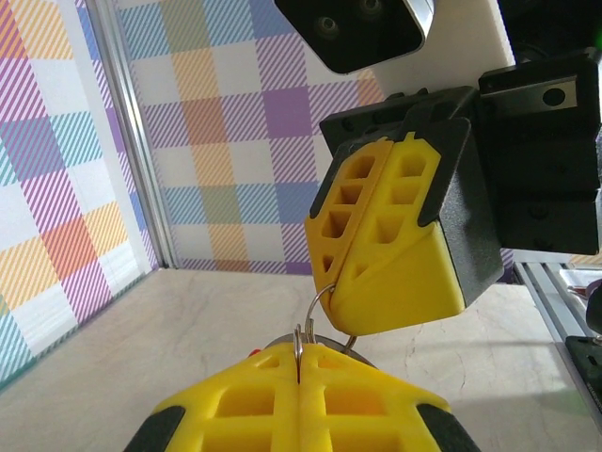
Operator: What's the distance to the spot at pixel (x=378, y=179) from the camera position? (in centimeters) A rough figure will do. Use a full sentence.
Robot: Along the camera's viewing axis, the spot at pixel (x=378, y=179) is 12 cm out.
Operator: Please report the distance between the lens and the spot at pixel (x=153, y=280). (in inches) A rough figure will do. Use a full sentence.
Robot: Measured from the camera, the spot at pixel (x=153, y=280) is 30 in away.
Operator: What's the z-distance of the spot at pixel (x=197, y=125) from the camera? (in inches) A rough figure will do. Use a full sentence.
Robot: Looking through the camera, the spot at pixel (x=197, y=125) is about 30 in away.
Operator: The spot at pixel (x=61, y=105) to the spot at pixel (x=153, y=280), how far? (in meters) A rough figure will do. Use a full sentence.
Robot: The distance separating the spot at pixel (x=61, y=105) and the spot at pixel (x=153, y=280) is roughly 0.36 m.
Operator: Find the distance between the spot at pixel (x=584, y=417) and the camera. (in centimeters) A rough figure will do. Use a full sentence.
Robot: The spot at pixel (x=584, y=417) is at a depth of 37 cm.
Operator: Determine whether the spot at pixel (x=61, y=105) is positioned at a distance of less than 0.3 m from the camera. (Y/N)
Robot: N.
